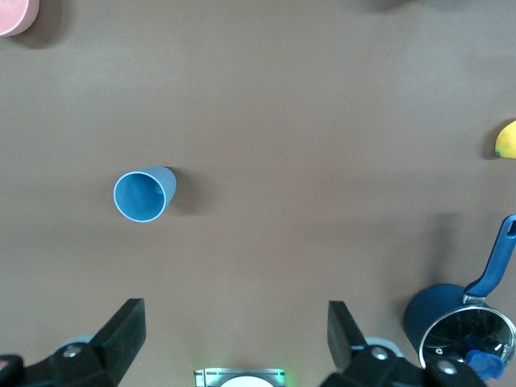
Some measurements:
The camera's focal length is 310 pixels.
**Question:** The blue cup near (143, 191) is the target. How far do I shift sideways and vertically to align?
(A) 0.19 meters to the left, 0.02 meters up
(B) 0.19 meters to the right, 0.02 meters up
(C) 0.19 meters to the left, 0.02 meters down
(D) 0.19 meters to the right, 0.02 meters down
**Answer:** A

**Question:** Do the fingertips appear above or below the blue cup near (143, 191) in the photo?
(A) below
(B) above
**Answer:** A

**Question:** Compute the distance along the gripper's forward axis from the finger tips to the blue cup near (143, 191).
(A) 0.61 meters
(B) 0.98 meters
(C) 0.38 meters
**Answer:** C

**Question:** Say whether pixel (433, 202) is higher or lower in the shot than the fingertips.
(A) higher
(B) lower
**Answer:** A

